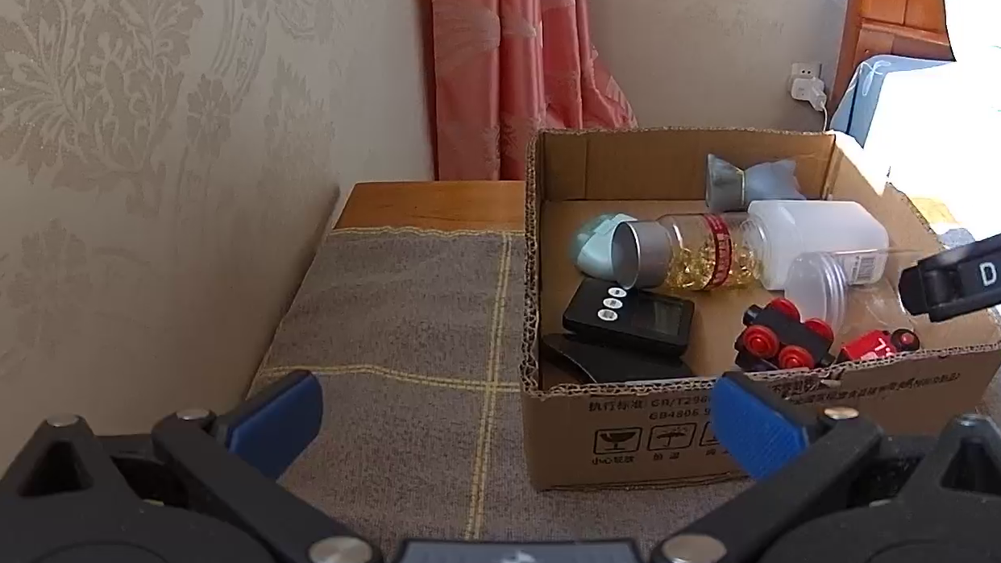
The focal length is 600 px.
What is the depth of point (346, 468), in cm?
27.8
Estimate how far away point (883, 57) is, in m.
1.136
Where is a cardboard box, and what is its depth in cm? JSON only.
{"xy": [584, 432], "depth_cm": 24.1}
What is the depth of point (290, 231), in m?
0.413
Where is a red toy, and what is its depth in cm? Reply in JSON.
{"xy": [776, 338], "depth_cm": 27.0}
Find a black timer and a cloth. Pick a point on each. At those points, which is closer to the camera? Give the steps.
Black timer: at (615, 316), depth ≈ 31.9 cm
Cloth: at (409, 324), depth ≈ 36.3 cm
Comparison: 31.9 < 36.3
Answer: black timer
